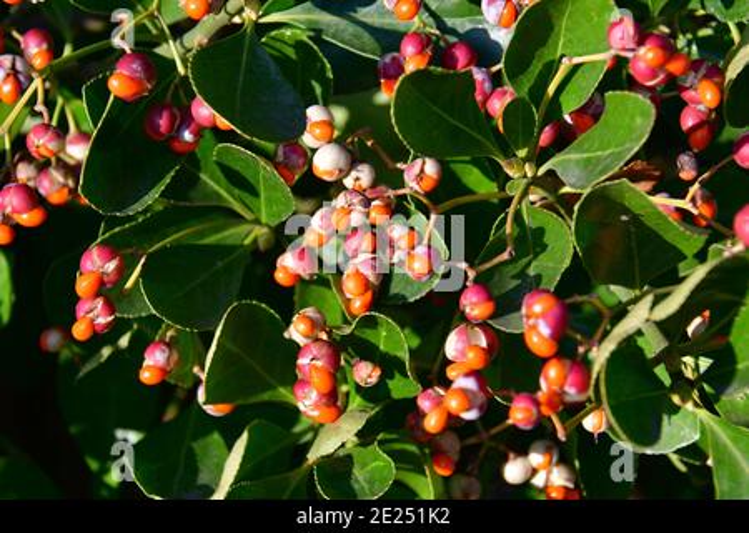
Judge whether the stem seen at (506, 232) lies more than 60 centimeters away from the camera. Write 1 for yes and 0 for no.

0

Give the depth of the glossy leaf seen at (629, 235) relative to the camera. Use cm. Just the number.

40.9

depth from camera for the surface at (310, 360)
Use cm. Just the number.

42.0

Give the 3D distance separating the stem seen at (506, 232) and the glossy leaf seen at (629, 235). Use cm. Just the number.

2.8

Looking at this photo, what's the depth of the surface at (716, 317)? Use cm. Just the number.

41.2

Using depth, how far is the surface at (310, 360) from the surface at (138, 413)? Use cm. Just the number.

10.8

